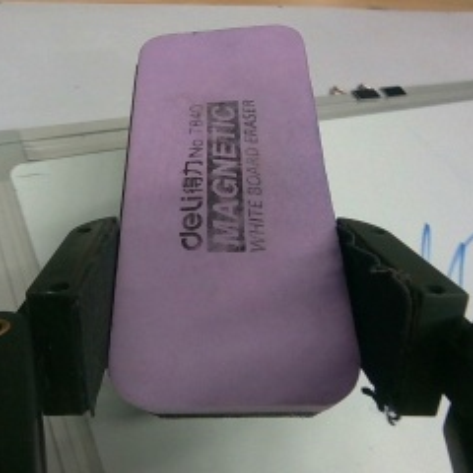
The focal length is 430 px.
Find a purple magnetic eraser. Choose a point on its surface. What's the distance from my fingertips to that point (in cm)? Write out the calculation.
Where the fingertips would meet: pixel (221, 265), depth ≈ 11.4 cm
Purple magnetic eraser: pixel (233, 339), depth ≈ 8.0 cm
Forward = object depth - fingertip depth = 8.0 - 11.4 = -3.4 cm
Right of the fingertips ≈ -0.1 cm
Down from the fingertips ≈ 1.2 cm
Total distance = √(forward² + right² + down²) = √((-3.4)² + (-0.1)² + 1.2²) = 3.6 cm
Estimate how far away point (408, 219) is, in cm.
21.3
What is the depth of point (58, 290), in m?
0.071
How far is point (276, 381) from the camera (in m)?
0.078
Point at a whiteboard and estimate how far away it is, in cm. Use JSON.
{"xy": [472, 174], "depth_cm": 24.9}
